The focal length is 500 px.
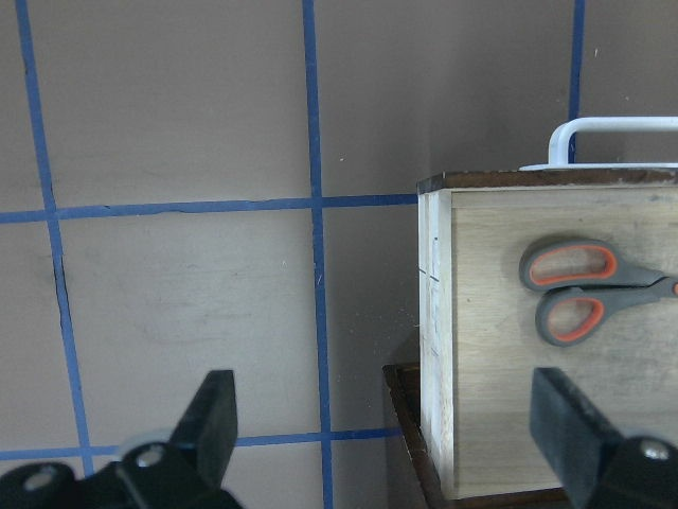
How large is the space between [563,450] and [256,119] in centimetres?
38.5

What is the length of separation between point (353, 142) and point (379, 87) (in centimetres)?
5.4

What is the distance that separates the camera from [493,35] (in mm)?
439

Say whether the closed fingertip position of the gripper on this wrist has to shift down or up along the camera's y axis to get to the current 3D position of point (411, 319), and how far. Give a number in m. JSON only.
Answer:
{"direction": "down", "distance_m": 0.026}

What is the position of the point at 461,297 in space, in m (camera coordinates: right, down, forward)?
(0.083, 0.032, 0.360)

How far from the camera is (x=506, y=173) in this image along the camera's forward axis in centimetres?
28.6

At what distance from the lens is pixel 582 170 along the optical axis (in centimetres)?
29.0

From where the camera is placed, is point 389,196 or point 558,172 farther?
point 389,196

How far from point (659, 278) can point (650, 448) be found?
319 millimetres

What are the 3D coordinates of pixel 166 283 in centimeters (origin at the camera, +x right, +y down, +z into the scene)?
(-16.9, 2.8, 46.3)

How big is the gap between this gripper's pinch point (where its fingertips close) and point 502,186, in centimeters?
16.7

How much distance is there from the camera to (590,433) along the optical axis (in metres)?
0.107

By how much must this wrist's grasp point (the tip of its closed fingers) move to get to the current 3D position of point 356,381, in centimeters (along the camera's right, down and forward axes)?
(-0.2, 8.8, 33.3)

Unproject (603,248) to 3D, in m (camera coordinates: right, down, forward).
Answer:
(0.183, -0.003, 0.353)

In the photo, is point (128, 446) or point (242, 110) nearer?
point (242, 110)

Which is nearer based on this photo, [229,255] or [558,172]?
[558,172]

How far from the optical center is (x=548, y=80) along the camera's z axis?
17.70 inches

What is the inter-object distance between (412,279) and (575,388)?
13.80 inches

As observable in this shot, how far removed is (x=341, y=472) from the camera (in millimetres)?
510

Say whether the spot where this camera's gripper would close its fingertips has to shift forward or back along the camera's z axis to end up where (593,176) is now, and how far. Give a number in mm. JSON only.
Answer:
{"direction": "forward", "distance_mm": 130}

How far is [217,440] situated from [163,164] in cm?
36.6

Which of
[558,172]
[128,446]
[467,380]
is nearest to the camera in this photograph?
[558,172]

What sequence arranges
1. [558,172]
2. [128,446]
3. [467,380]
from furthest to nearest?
[128,446]
[467,380]
[558,172]

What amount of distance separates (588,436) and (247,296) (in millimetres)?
391

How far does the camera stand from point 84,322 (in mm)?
465

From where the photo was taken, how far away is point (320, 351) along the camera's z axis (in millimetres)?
484

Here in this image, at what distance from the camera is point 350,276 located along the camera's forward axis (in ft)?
1.549
